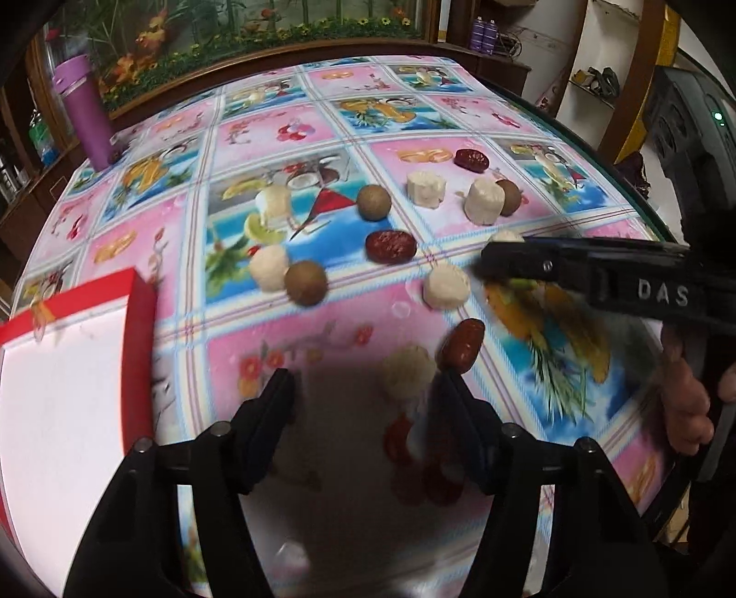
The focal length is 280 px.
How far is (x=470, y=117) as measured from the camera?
0.28 meters

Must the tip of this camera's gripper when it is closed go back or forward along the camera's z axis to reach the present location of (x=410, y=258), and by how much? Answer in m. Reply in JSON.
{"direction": "forward", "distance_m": 0.021}

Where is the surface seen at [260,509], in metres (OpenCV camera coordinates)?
(-0.044, 0.087, 0.090)

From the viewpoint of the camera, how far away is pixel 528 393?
0.384 feet

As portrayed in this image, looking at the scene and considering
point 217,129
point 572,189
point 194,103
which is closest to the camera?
point 572,189

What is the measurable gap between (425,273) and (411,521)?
125 millimetres

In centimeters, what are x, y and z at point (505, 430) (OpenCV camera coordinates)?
(4.2, 3.8, 7.0)

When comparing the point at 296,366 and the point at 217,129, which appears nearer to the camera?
the point at 296,366

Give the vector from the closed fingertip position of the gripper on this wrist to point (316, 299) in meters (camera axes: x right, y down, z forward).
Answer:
(-0.023, -0.036, 0.004)

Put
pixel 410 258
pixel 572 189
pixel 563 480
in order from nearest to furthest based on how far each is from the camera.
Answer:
pixel 563 480
pixel 410 258
pixel 572 189

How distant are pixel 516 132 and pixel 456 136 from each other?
0.11 meters

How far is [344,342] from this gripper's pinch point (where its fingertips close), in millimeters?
19

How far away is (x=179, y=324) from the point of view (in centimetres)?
13.4

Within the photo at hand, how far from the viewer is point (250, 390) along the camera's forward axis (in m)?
0.12

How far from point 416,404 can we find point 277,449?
63mm

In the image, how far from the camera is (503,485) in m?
0.05

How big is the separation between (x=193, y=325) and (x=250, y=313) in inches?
1.38

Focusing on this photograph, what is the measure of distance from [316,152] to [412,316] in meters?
0.17

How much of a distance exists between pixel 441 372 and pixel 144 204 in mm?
279

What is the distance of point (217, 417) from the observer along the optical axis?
0.11 m

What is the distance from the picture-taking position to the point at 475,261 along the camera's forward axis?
0.521 ft

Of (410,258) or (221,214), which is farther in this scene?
(221,214)

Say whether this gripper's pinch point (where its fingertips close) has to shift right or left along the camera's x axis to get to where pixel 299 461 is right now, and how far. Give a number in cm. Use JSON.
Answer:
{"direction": "left", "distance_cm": 2.7}

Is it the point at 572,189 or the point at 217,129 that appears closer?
the point at 572,189

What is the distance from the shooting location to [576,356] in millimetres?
126

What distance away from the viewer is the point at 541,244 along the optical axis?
0.11 m

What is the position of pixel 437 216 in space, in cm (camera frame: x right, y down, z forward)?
(4.8, -5.8, 17.8)
